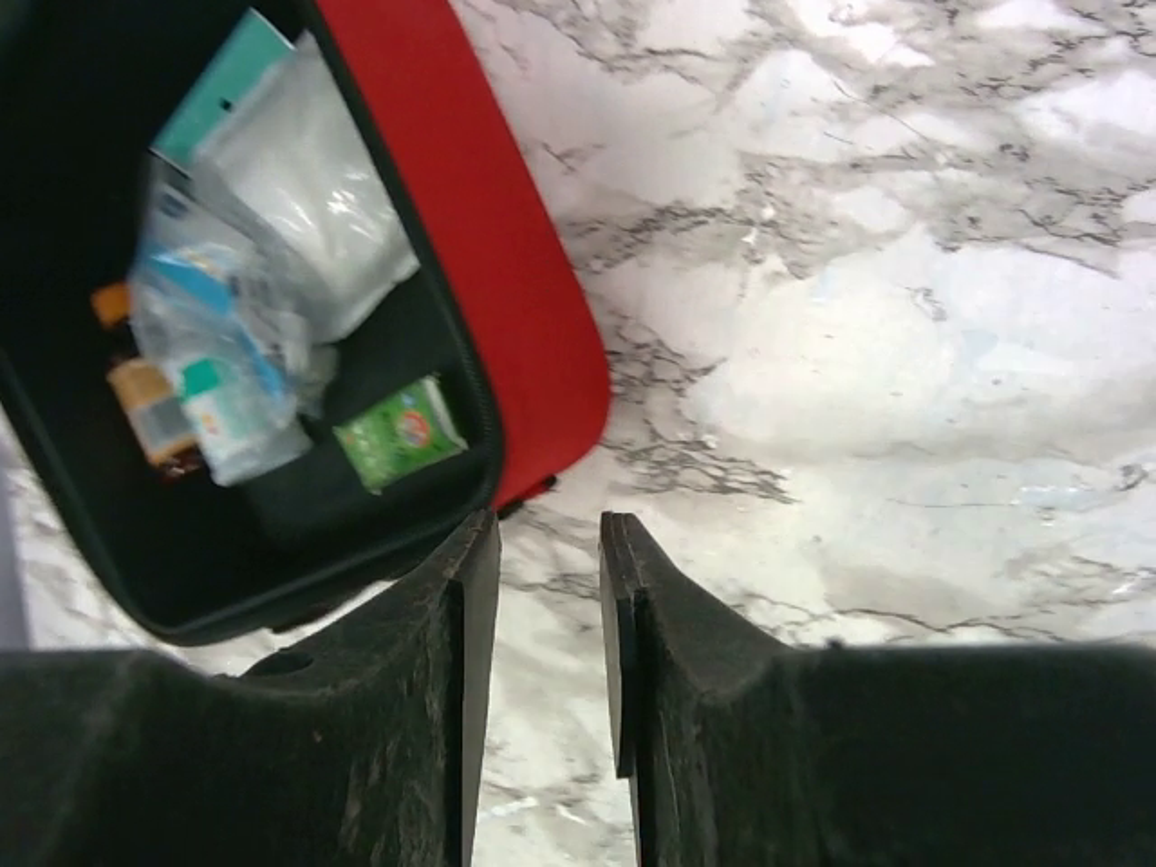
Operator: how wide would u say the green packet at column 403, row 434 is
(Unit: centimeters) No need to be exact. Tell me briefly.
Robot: Somewhere near 3 cm.
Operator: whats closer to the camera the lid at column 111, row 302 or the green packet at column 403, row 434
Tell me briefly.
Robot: The green packet, I think.
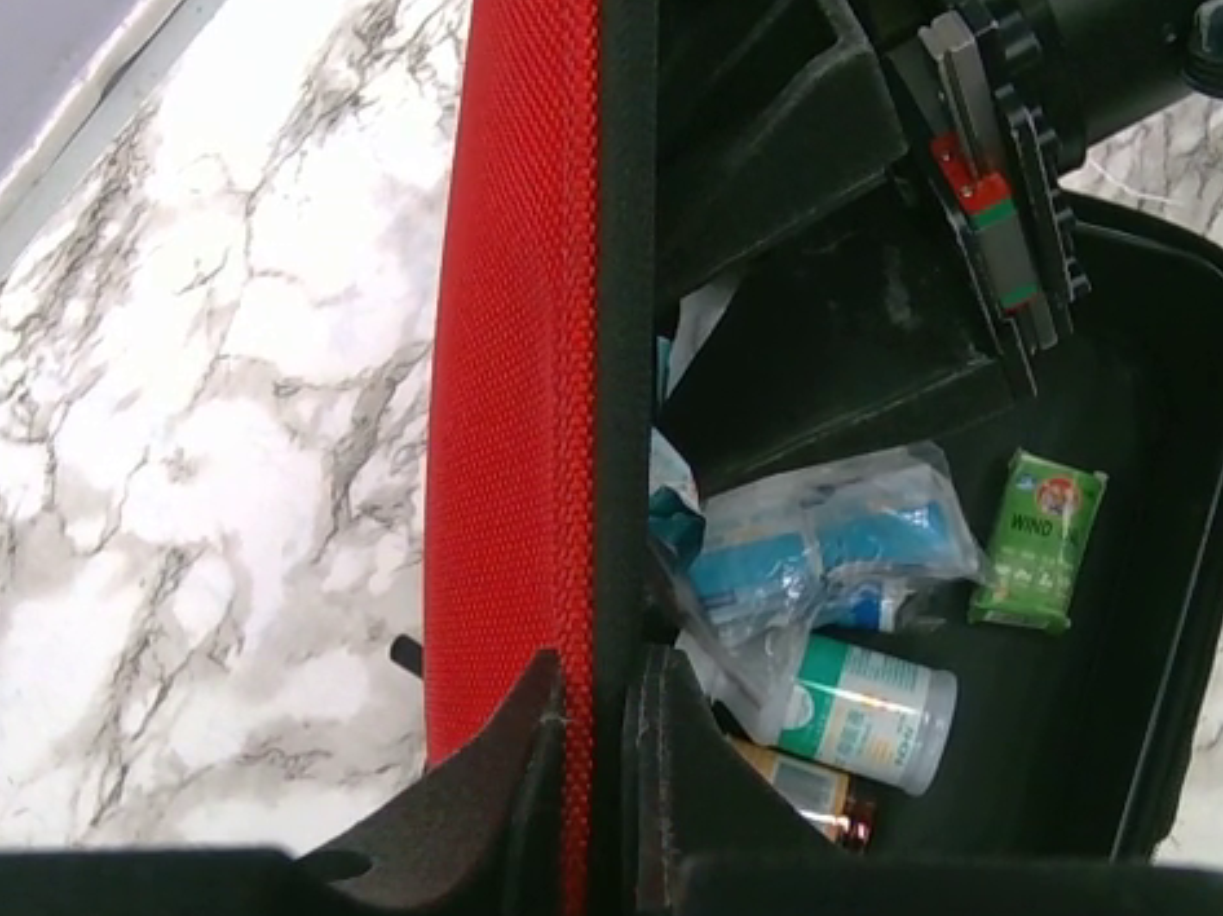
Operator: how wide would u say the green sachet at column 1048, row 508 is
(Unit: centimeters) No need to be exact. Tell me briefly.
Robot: Somewhere near 3 cm.
